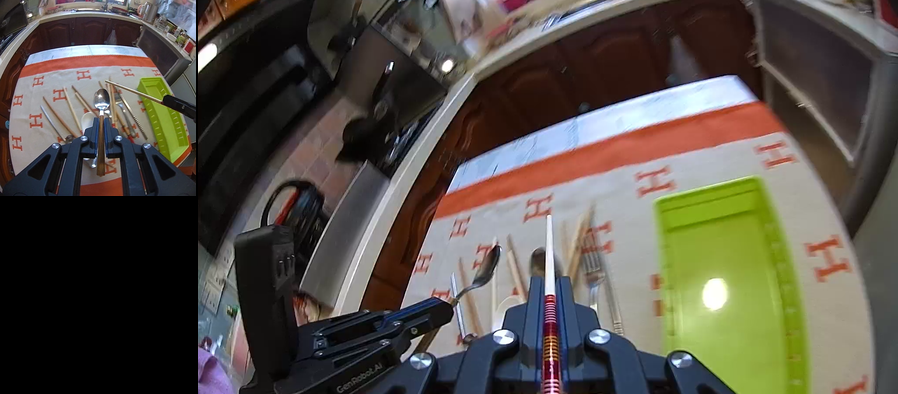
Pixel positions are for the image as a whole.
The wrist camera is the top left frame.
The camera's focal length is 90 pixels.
depth from camera for the fork @ [120, 102]
In millimeters, please. Roughly is fine. -> 279
the cloth @ [68, 75] or the white spoon @ [87, 118] nearer to camera -> white spoon
So how far is the point at [47, 25] from the fork @ [120, 102] (millimeters)? Roughly is fine. -> 914
I'm trying to figure out if the point at [31, 96] or the point at [65, 39] is closer to the camera. Which? -> point at [31, 96]
If you stretched a string from the cloth @ [68, 75] straight to the white spoon @ [87, 118], how long would it be (millimeters)? Roughly is fine. -> 174
For this image, determine the depth of the point at [80, 123]. In millimeters, please. Roughly is fine. -> 236
I need to know: is the point at [47, 25] over 1000 mm from the camera? Write 1 for yes and 0 for no. -> 0
Distance of the point at [40, 103] relative to the point at [143, 77] (millimeters)? Roughly is fine. -> 399
